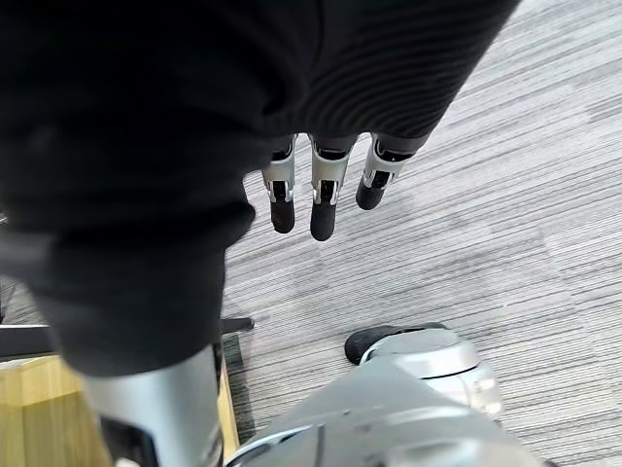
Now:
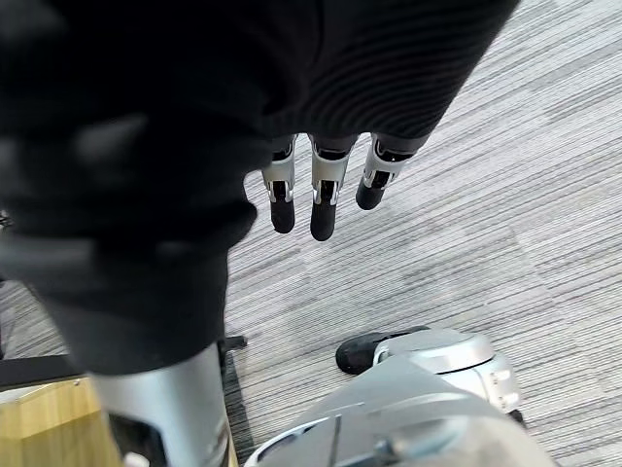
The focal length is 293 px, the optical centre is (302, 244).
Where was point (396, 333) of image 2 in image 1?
[410, 327]
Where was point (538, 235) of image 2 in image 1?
[567, 239]
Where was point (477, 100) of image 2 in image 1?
[517, 90]
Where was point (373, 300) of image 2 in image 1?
[388, 292]
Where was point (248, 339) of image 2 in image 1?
[255, 321]
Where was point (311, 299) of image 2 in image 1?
[323, 286]
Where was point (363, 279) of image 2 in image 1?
[379, 270]
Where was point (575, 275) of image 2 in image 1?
[601, 284]
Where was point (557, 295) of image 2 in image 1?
[580, 302]
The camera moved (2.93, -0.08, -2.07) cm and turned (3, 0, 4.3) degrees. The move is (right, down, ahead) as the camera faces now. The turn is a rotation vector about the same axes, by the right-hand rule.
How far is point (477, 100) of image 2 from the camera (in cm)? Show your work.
In image 1: (517, 90)
Lens distortion: small
Corrected for the turn = (517, 90) rotated by (-3, 0, -4.3) degrees = (500, 94)
Shift in x = 500 - 477 = 23 px
Pixels from centre = 500 - 302 = 198 px
Depth = (focal length · move right - pixels from centre · move ahead) / shift = (293 · 2.93 - 198 · (-2.07)) / 23 = (858.49 - (-409.86)) / 23 = 1268.35 / 23 = 55.1 cm
